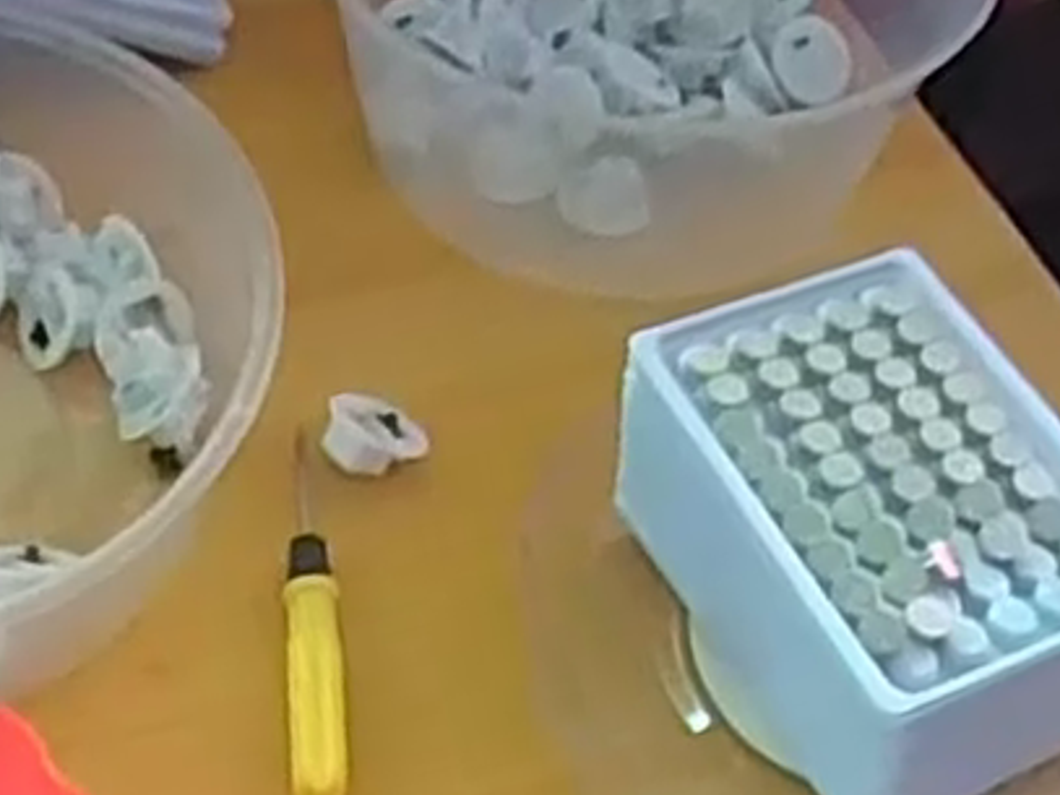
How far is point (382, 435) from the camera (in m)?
0.53
